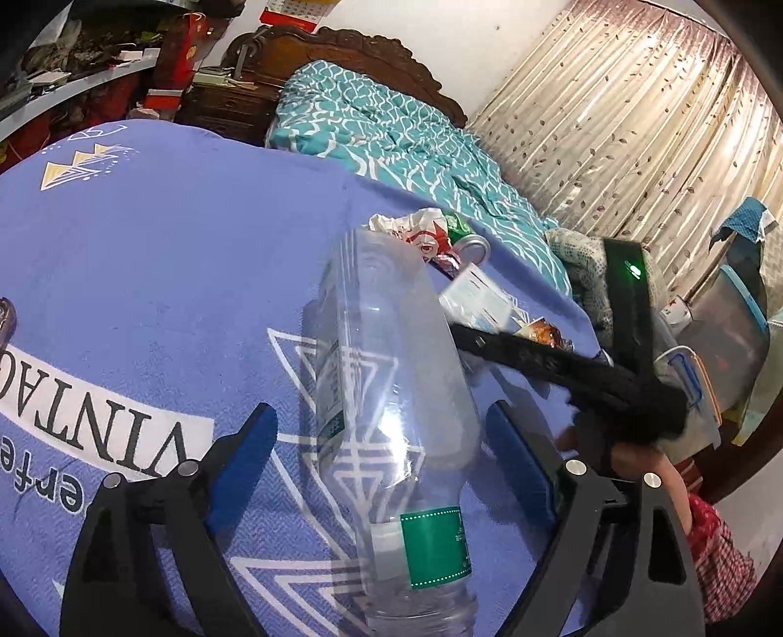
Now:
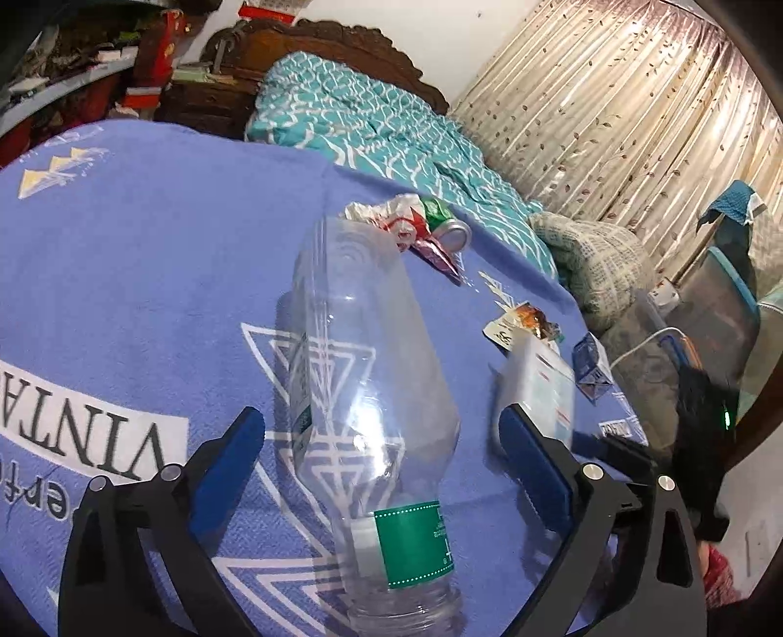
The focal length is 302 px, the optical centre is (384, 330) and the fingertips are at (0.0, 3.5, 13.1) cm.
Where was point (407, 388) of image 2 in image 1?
[429, 397]
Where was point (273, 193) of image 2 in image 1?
[296, 202]
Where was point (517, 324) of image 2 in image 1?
[532, 339]
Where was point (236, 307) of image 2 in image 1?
[262, 313]
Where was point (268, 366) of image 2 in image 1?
[293, 371]
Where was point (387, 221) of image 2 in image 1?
[410, 234]
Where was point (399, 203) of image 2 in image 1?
[422, 217]
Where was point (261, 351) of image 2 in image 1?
[287, 357]
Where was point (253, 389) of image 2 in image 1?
[279, 394]
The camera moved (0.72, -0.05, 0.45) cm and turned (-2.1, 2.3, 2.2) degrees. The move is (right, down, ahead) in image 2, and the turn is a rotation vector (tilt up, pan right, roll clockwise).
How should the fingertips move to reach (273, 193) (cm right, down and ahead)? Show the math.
Match in image 1: (296, 202)
Lens distortion: too large to triangulate
Depth ~ 28.3 cm
Right of the camera ~ -11.9 cm
Down from the camera ~ -14.6 cm
Offset = (right, down, depth) - fingertips = (-11.9, -14.6, 28.3) - (0.0, 3.5, 13.1) = (-11.9, -18.1, 15.2) cm
Between the fingers? no
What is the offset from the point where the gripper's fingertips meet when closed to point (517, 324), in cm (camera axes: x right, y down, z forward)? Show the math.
Match in image 1: (532, 339)
Lens distortion: small
Without the rotation = (532, 339) rotated by (2.1, -2.3, -2.2) degrees = (517, 323)
Shift in y = 323 - 324 = -1 px, too small to triangulate
Depth ~ 34.1 cm
Right of the camera ~ 16.2 cm
Down from the camera ~ -0.7 cm
Offset = (right, down, depth) - fingertips = (16.2, -0.7, 34.1) - (0.0, 3.5, 13.1) = (16.2, -4.2, 21.0) cm
Between the fingers? no
